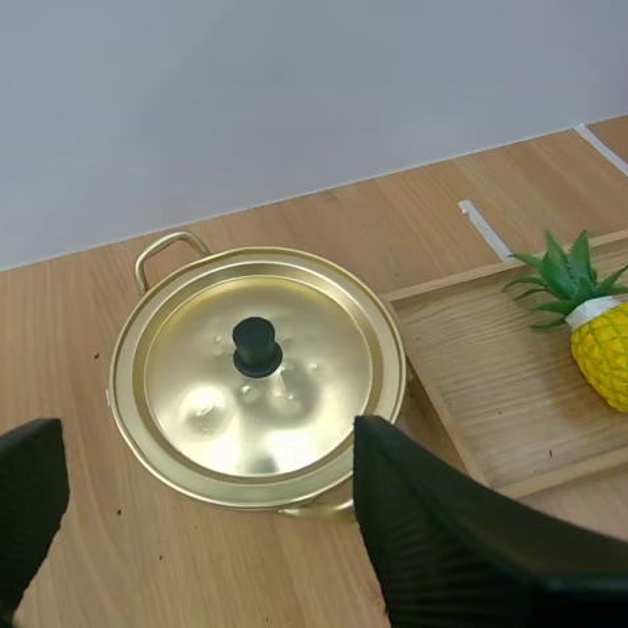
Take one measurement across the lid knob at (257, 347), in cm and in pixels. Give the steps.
Real size: about 3.4 cm
Opposite edges: (257, 317), (257, 377)
Apparent size = 377 - 317 = 60 px
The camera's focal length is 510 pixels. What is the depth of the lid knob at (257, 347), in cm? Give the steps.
Distance from the camera = focal length * real size / apparent size = 510 * 3.4 / 60 = 28.9 cm
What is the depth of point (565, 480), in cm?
29.6
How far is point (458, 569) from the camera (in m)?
0.065
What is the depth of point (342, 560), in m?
0.299
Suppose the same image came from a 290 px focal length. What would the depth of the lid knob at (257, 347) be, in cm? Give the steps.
Distance from the camera = focal length * real size / apparent size = 290 * 3.4 / 60 = 16.4 cm
